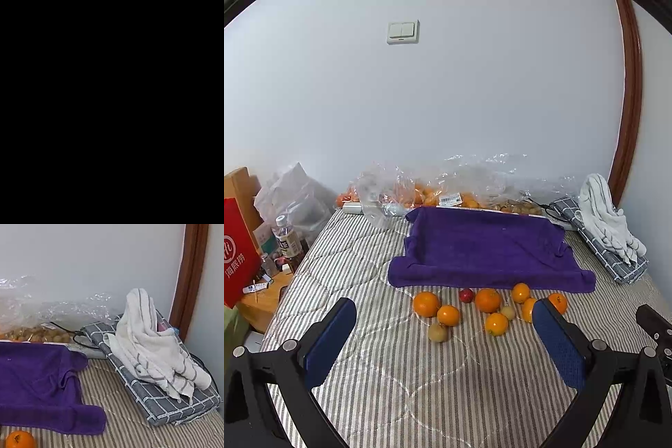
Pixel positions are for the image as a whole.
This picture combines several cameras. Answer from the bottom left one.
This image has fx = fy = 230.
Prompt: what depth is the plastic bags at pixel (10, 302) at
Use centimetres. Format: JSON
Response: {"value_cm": 53.2}

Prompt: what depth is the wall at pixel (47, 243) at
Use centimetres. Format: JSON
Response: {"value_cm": 56.3}

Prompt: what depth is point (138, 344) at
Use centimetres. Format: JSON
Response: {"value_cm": 47.4}

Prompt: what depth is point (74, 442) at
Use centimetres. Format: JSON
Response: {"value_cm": 30.4}

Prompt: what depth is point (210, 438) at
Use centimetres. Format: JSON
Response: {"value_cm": 38.2}

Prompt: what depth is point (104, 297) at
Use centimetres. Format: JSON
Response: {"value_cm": 58.1}

